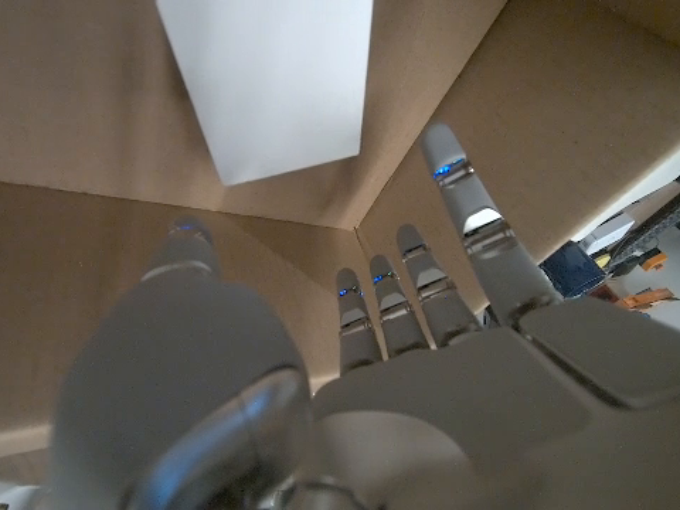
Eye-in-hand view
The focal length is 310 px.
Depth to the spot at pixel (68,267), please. Seen from the camera, the spot at pixel (68,267) lies at a depth of 6.3 inches.
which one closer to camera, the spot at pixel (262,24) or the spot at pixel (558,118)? Out of the spot at pixel (262,24) and the spot at pixel (558,118), closest to the camera is the spot at pixel (262,24).
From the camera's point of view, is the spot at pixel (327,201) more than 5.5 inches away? yes
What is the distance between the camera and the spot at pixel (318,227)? From where the picture was taken, the spot at pixel (318,227) is about 11.7 inches away.
